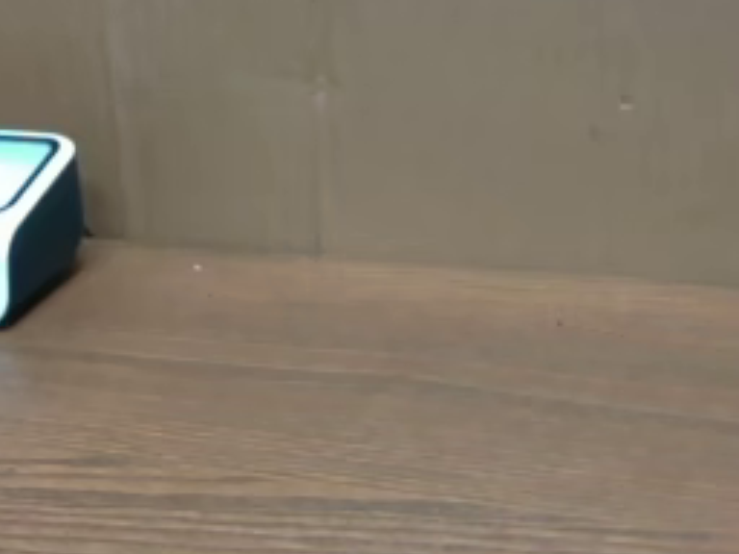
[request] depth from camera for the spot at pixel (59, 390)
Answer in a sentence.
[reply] The distance from the camera to the spot at pixel (59, 390) is 49.3cm.
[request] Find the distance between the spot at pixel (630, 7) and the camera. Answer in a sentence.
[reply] The range from the camera to the spot at pixel (630, 7) is 55.3cm.
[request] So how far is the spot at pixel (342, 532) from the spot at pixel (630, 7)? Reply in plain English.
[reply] Straight-line distance, the spot at pixel (342, 532) to the spot at pixel (630, 7): 35.1cm.
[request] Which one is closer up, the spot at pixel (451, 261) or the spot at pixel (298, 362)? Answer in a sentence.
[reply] Of the spot at pixel (451, 261) and the spot at pixel (298, 362), the camera is closer to the spot at pixel (298, 362).
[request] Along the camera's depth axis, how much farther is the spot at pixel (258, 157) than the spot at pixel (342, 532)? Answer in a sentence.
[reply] The spot at pixel (258, 157) is more remote from the camera than the spot at pixel (342, 532) by 25.3cm.
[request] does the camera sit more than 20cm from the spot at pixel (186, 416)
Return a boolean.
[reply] true
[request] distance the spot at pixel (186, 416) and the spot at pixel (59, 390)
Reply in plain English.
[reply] Straight-line distance, the spot at pixel (186, 416) to the spot at pixel (59, 390): 7.7cm.
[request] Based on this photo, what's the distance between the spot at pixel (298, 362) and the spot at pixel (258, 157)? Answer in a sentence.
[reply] In the real scene, the spot at pixel (298, 362) and the spot at pixel (258, 157) are separated by 18.2cm, point to point.
